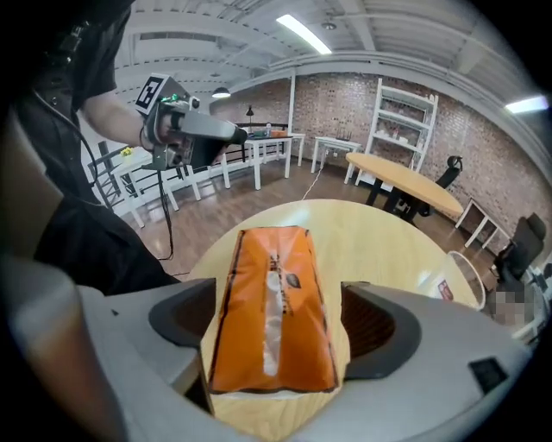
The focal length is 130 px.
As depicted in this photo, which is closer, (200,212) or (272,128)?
(200,212)

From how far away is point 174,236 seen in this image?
3.933ft

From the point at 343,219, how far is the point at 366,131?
3.160m

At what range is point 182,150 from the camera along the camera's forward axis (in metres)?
0.181

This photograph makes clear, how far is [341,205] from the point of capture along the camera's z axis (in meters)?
0.336

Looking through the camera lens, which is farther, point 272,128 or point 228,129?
point 272,128

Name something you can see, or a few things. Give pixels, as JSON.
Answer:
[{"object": "orange tissue pack", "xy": [272, 302]}]

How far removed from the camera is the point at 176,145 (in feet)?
0.543

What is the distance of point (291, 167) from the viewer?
290.1 centimetres

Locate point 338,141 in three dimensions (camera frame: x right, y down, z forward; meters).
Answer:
(1.159, -1.443, 2.103)

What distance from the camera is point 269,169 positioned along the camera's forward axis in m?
2.711

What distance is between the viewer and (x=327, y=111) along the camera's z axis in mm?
2457

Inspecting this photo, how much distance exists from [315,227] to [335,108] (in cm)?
349.2

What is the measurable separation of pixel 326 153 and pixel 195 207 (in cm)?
313.2

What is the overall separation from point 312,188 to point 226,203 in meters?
1.346

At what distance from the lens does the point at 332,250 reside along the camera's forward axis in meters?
0.219

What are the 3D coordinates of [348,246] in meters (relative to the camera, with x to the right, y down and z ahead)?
(0.137, 0.054, 0.226)

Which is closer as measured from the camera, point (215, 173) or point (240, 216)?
point (240, 216)
